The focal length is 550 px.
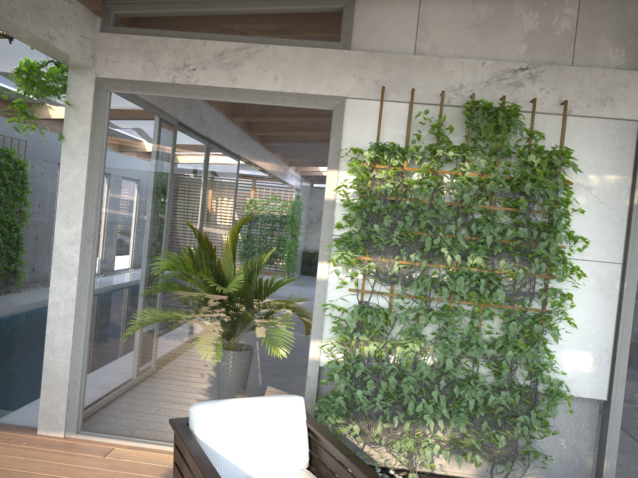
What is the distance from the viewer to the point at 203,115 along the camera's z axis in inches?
157

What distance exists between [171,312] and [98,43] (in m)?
2.02

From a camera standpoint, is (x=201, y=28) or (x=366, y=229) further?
(x=201, y=28)

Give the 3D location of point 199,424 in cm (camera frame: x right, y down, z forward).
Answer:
(-61, 95, 283)

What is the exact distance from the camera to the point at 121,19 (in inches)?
159

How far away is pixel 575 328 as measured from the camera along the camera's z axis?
3776 mm

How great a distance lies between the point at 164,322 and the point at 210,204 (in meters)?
0.93

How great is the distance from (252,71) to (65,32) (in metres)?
1.24

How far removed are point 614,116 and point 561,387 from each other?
183 cm

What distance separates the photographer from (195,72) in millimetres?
3935

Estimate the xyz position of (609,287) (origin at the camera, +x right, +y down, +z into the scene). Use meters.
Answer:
(1.97, 0.33, 3.75)

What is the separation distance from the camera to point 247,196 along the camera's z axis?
398 cm

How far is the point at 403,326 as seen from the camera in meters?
3.88

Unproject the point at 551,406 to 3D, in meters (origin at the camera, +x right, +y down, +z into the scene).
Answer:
(1.52, 1.10, 3.61)

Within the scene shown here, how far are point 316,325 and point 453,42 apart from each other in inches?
86.3

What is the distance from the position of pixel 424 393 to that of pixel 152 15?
10.8 feet

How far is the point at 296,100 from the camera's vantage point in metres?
3.89

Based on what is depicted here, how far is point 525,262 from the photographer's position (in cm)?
365

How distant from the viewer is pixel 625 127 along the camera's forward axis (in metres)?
3.72

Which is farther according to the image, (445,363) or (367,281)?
(367,281)
